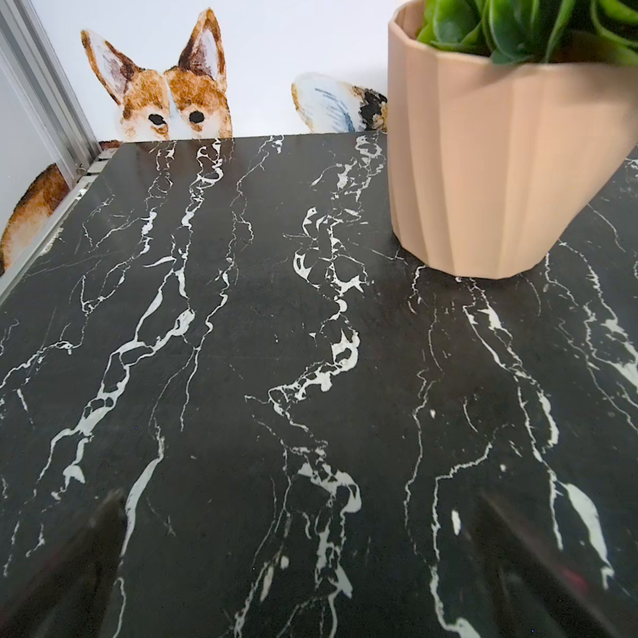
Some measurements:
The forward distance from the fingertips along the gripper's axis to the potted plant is 95 mm.
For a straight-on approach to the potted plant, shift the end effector 88 mm right and 98 mm up.
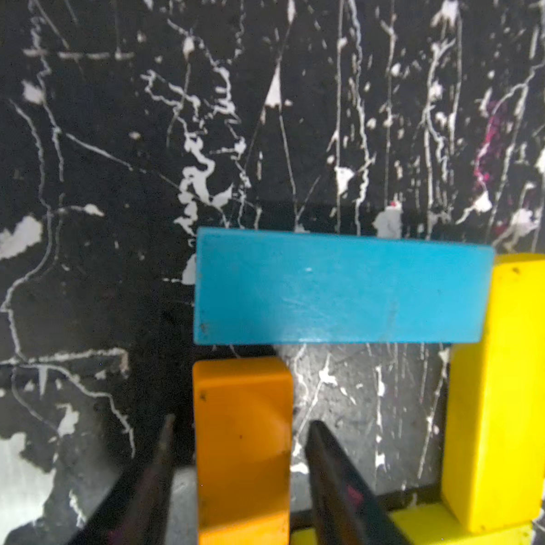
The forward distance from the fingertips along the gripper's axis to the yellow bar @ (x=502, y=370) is 10 mm.
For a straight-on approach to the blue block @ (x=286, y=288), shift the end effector 11 mm right and 46 mm up.
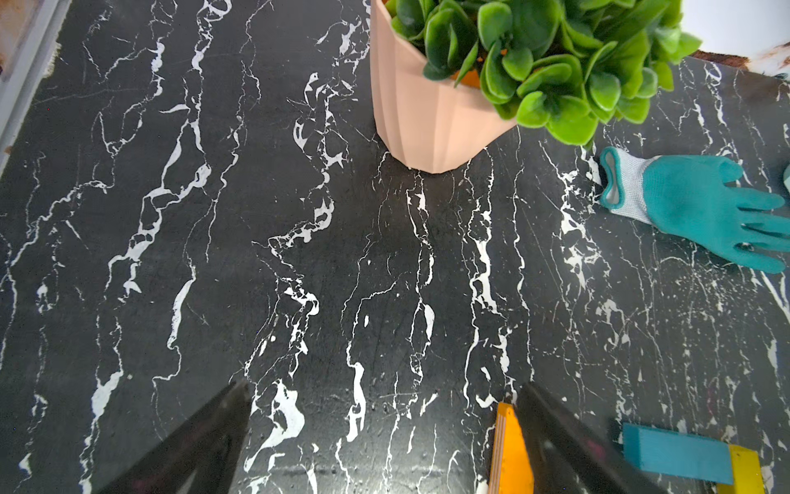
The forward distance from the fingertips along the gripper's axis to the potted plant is 90 mm.
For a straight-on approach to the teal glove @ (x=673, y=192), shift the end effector 292 mm right and 3 mm up.
